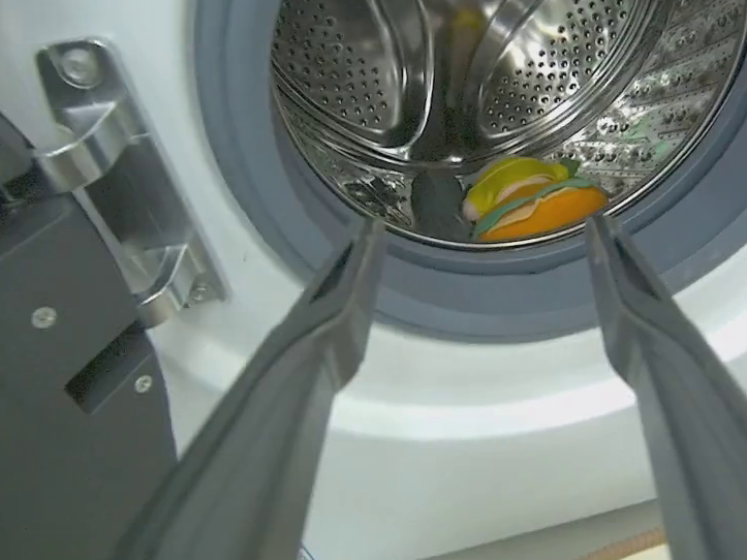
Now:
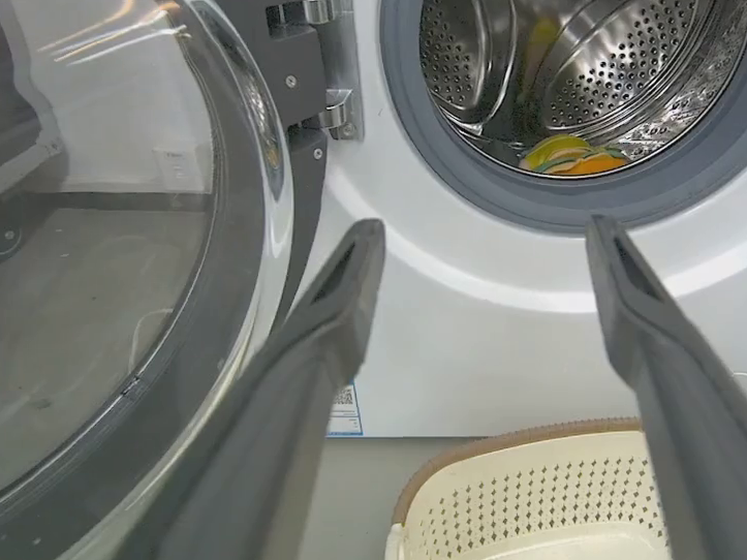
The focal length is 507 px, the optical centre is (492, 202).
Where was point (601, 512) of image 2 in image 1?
out of view
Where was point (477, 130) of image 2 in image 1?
[404, 154]
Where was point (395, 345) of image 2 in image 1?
[346, 503]
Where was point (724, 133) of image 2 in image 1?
[733, 177]
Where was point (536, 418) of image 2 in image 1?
[536, 518]
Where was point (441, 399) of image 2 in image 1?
[419, 531]
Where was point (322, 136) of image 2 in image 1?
[145, 353]
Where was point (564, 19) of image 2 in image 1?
[489, 8]
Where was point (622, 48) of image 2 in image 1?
[562, 31]
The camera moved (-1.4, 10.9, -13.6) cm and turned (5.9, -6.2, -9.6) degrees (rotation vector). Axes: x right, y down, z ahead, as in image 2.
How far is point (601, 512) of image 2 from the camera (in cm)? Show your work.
Match in image 1: out of view, so can't triangulate
Estimated depth ≈ 51.9 cm
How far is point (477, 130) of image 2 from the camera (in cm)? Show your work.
Match in image 1: (404, 154)
Lens distortion: small
Without the rotation = (404, 154) rotated by (-5.9, 6.2, 9.6) degrees = (465, 197)
Parallax in y = 197 − 130 = 67 px
Pixels from centre = 197 − 202 = -5 px
Depth = (focal length × move down − pixels from centre × move ahead) ÷ parallax = (507 × 10.9 − (-5) × (-13.6)) ÷ 67 = (5526.3 − 68) ÷ 67 = 5458.3 ÷ 67 = 81.5 cm
